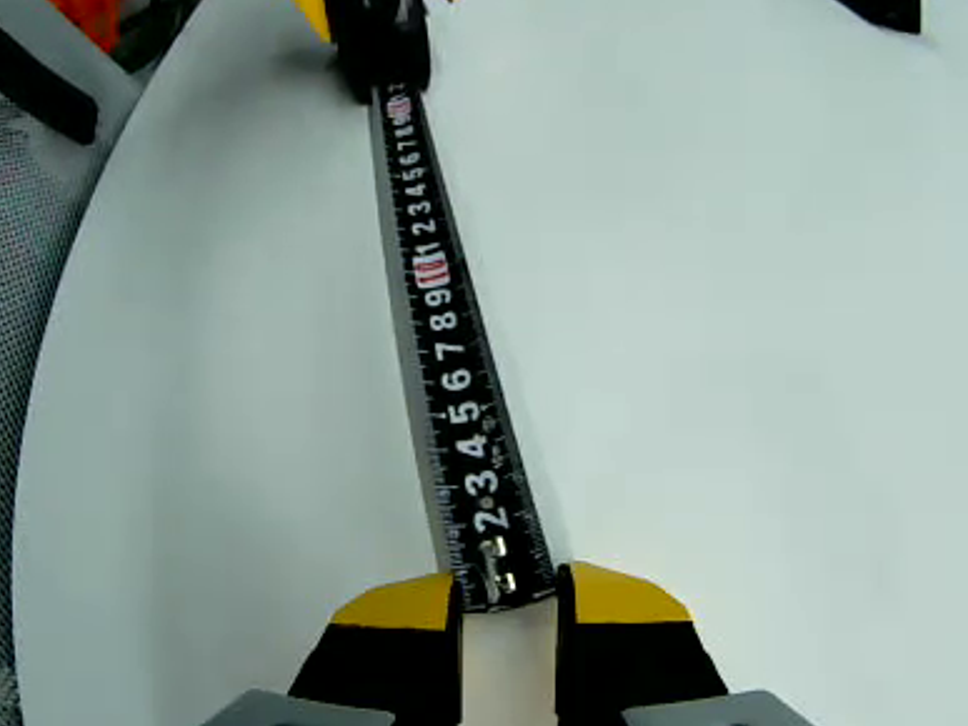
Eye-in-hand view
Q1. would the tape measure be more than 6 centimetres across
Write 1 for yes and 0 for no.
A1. 0

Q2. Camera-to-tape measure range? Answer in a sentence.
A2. Its depth is about 12.7 centimetres.

